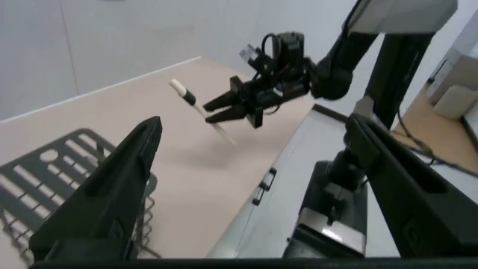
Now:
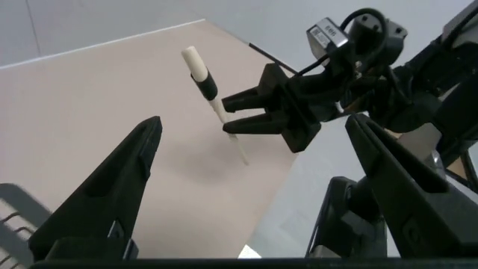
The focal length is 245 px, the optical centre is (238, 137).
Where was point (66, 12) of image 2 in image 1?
[100, 59]
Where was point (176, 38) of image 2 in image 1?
[182, 71]
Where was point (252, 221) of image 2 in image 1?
[251, 192]
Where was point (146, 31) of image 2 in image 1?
[158, 69]
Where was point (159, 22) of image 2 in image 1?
[168, 61]
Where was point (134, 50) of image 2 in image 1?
[149, 82]
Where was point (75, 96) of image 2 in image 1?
[110, 116]
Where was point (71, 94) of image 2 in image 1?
[106, 115]
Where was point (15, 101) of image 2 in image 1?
[69, 122]
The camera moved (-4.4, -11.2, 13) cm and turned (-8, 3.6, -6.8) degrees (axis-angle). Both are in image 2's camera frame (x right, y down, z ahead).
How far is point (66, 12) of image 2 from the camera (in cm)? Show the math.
Match in image 1: (100, 59)
Lens distortion: small
Without the rotation = (100, 59) rotated by (8, -3.6, 6.8) degrees = (83, -4)
Disparity in x = 83 - 66 = 17 px
Pixels from centre = 83 - 238 = -155 px
Depth = (focal length * move right - pixels from centre * move ahead) / disparity = (245 * (-4.4) - (-155) * 13) / 17 = (-1078 - (-2015)) / 17 = 937 / 17 = 55.1 cm
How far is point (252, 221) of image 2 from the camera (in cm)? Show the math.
Match in image 1: (251, 192)
Lens distortion: small
Without the rotation = (251, 192) rotated by (8, -3.6, 6.8) degrees = (231, 157)
Disparity in y = 157 - 221 = -64 px
Pixels from centre = 157 - 137 = 20 px
Depth = (focal length * move down - pixels from centre * move ahead) / disparity = (245 * (-11.2) - 20 * 13) / (-64) = (-2744 - 260) / (-64) = -3004 / (-64) = 46.9 cm
